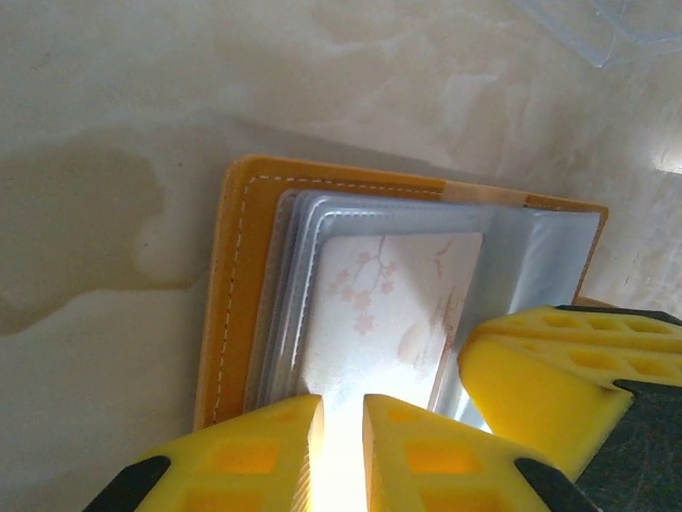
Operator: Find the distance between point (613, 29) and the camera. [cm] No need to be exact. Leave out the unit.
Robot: 14
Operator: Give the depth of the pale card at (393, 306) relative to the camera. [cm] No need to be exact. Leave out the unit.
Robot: 10
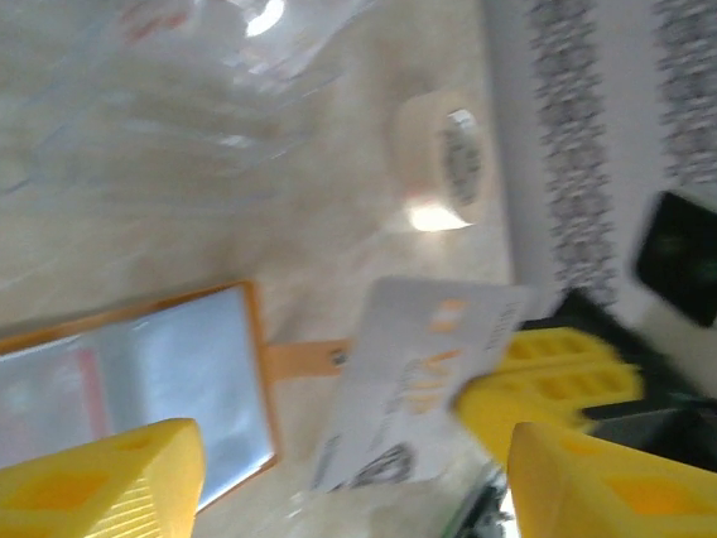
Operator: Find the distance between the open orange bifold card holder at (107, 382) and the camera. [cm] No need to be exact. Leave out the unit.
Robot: 19
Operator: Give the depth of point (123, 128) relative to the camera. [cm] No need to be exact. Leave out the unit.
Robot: 21
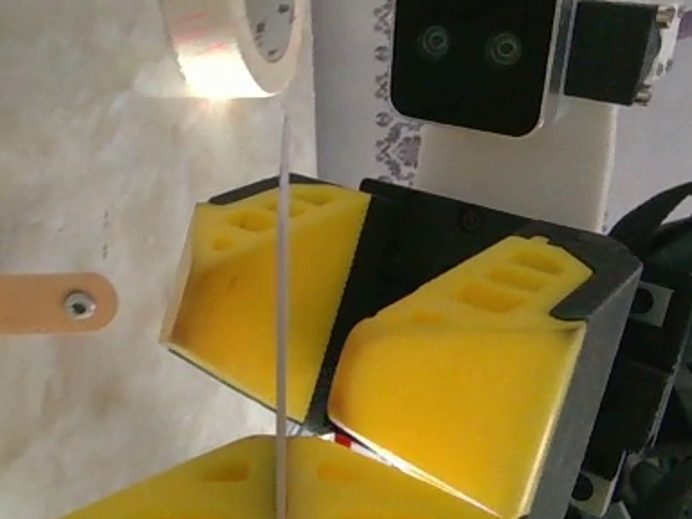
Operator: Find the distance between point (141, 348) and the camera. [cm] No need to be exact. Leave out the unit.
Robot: 34
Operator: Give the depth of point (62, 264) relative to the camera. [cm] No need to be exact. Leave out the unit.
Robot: 27
